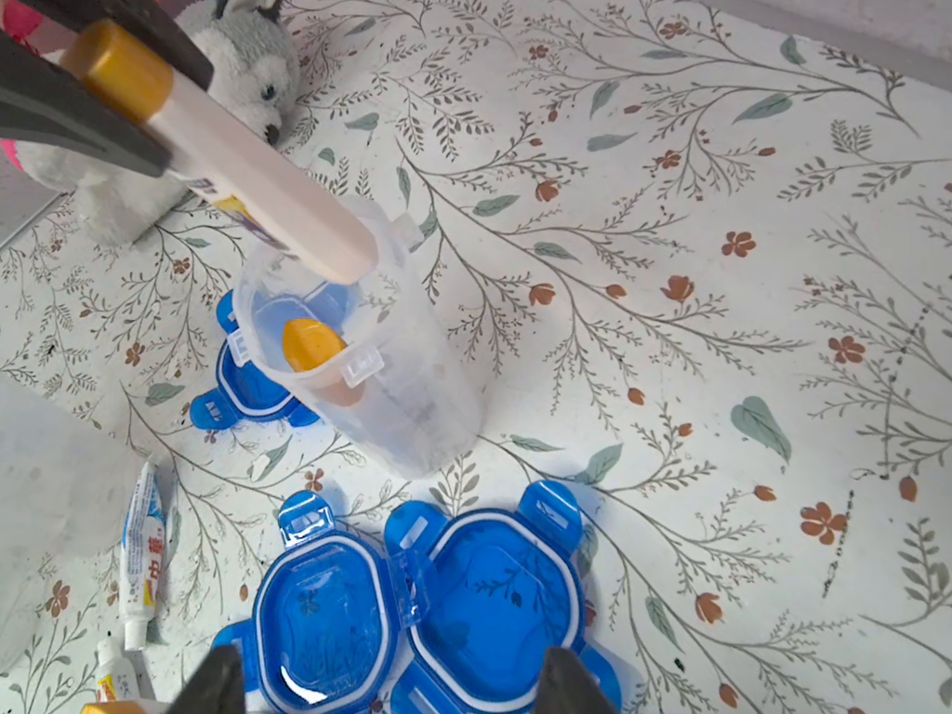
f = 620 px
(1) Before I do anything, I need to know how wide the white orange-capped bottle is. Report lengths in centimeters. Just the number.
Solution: 2.2
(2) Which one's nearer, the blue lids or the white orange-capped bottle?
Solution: white orange-capped bottle
